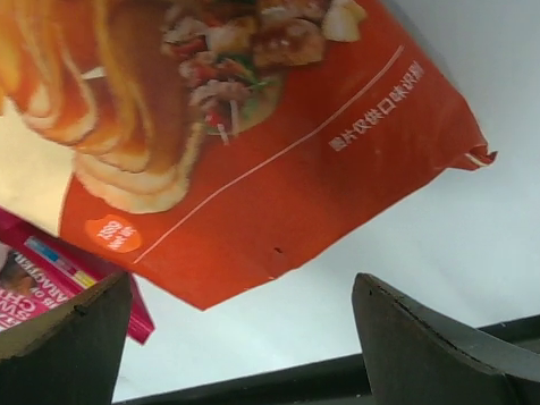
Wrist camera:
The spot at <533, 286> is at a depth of 196 mm.
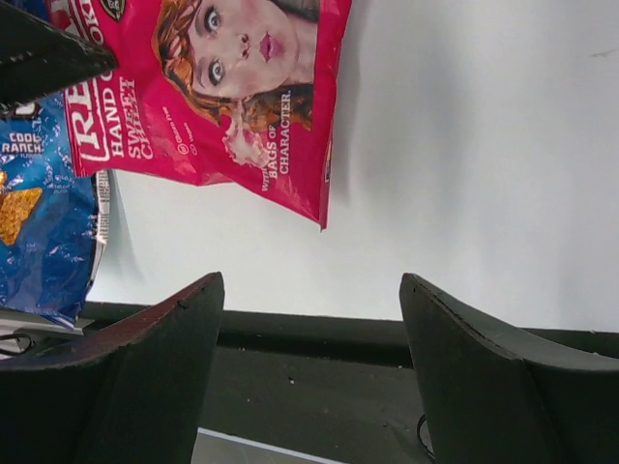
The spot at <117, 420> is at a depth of 73 mm.
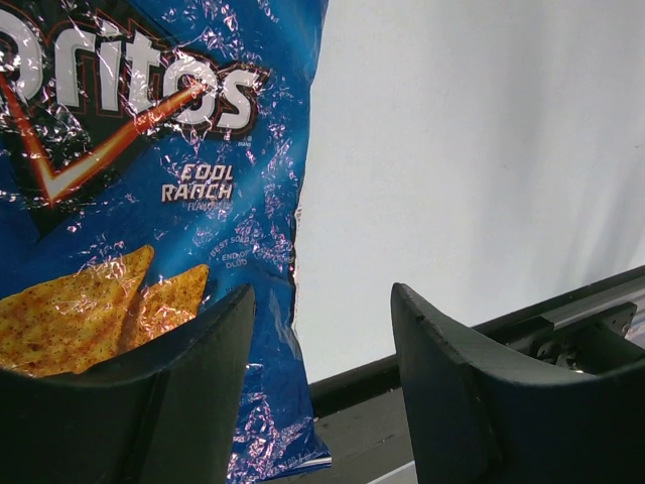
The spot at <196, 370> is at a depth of 83 mm.
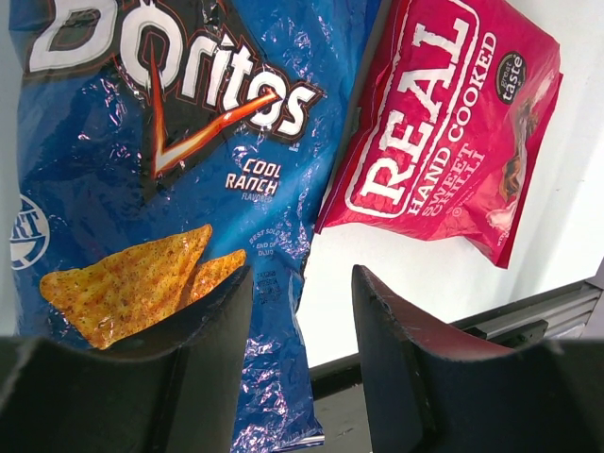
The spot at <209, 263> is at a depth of 184 mm.
